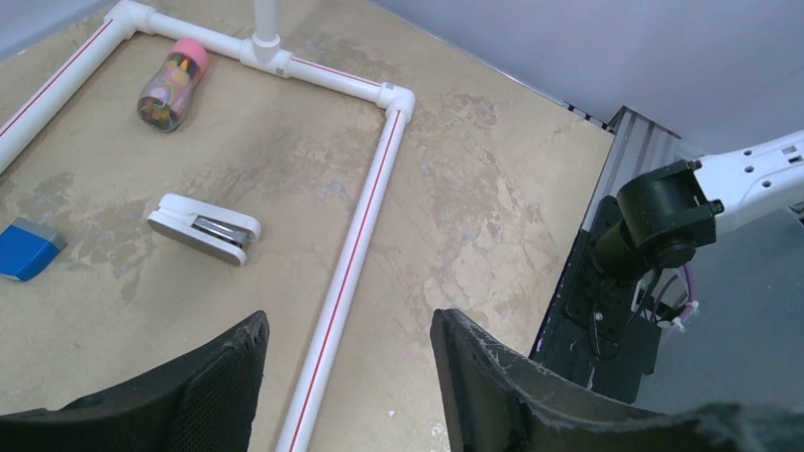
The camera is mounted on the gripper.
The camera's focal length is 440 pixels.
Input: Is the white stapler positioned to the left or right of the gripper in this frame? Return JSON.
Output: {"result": "left"}
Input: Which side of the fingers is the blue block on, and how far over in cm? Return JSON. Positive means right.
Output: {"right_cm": -31.5}
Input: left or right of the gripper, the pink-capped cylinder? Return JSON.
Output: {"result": "left"}
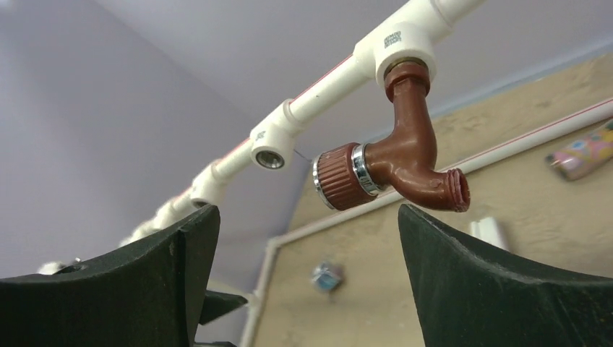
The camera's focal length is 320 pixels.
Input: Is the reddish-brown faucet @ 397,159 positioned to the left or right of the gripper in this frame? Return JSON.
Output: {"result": "right"}
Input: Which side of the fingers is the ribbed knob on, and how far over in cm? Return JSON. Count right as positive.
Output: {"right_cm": 1.9}
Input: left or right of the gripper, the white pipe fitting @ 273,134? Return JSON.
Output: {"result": "left"}
